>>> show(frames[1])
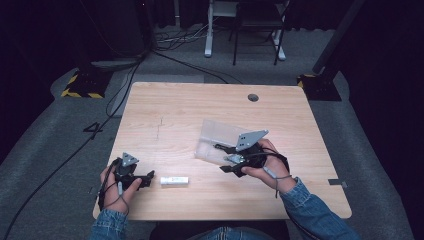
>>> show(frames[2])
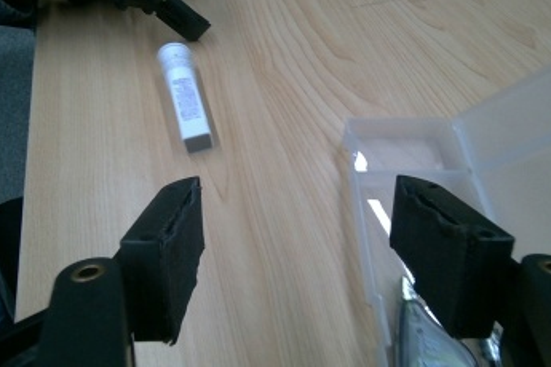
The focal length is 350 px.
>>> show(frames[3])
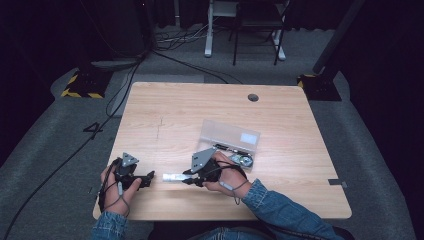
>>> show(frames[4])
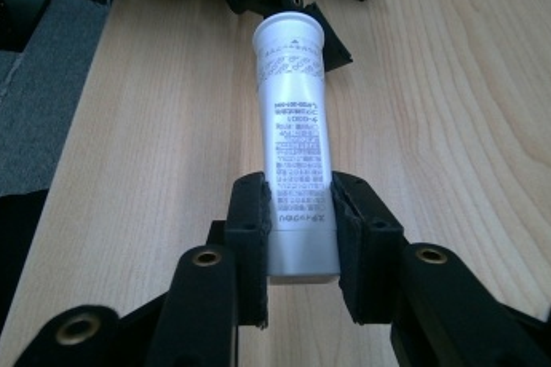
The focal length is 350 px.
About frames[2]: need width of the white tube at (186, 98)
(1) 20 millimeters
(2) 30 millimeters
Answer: 1
